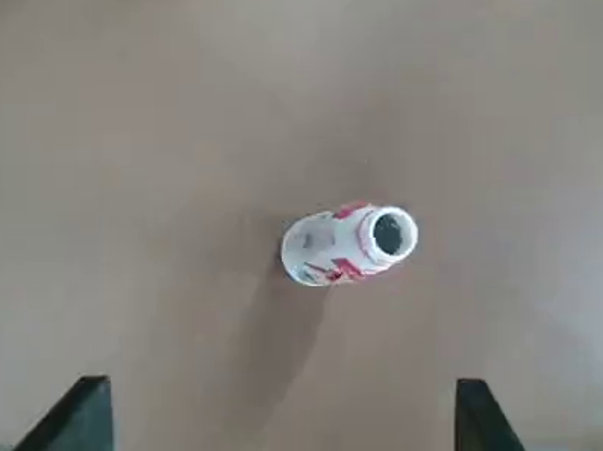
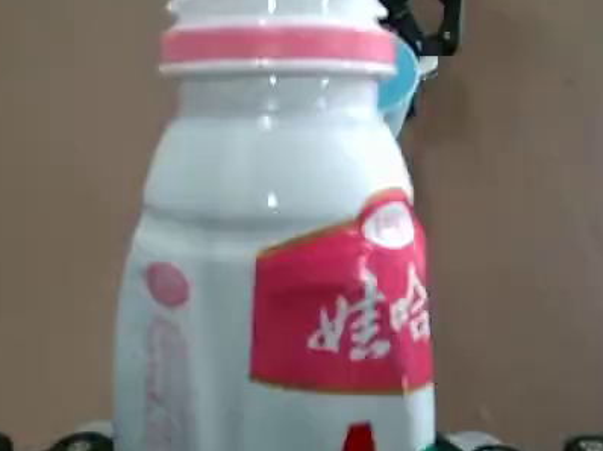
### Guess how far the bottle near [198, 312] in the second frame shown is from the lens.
86 millimetres.

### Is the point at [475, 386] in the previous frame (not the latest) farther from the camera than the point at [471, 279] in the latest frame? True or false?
False.

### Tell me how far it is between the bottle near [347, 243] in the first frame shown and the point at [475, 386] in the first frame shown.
276 millimetres.

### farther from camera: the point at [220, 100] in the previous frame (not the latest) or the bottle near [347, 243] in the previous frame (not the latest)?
The point at [220, 100] in the previous frame (not the latest).

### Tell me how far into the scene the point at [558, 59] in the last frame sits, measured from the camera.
470 millimetres.

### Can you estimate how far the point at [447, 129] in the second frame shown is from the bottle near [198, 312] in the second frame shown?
376 millimetres.

